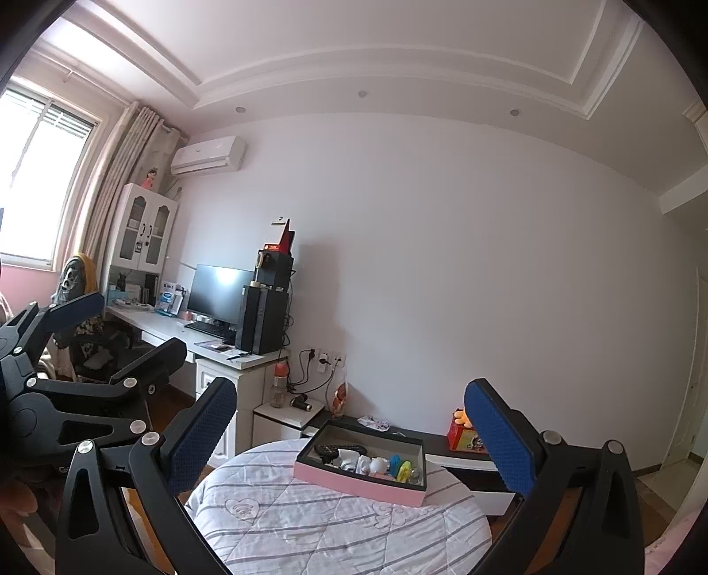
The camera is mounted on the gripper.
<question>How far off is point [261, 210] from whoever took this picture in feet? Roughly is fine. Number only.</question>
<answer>6</answer>
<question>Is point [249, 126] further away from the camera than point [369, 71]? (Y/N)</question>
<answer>Y.</answer>
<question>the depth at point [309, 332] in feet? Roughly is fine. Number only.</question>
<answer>6</answer>
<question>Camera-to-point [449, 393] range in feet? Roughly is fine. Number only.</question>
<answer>5</answer>
